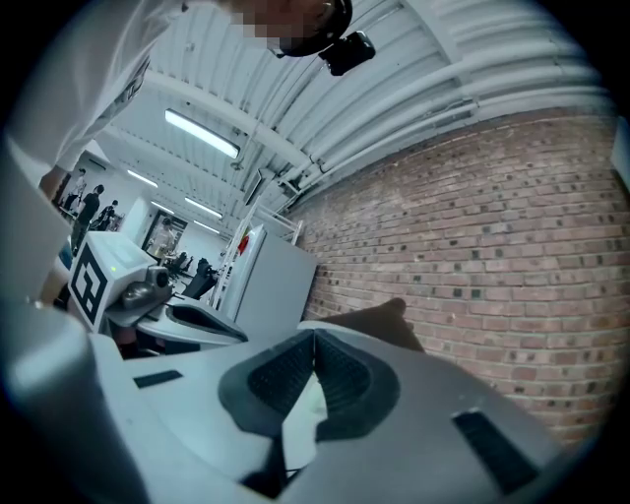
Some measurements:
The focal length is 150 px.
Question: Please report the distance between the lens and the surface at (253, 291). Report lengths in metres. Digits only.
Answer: 0.928

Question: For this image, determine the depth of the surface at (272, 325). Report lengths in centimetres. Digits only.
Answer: 100.4

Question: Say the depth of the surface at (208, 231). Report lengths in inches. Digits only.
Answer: 138.8

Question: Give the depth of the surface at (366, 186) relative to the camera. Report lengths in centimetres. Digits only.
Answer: 122.0

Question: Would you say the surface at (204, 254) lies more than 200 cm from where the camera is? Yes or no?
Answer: Yes

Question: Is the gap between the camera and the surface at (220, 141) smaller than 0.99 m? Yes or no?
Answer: No

